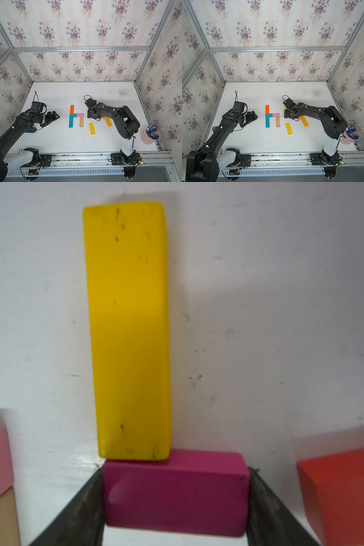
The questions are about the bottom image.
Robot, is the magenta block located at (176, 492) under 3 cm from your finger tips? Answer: Yes
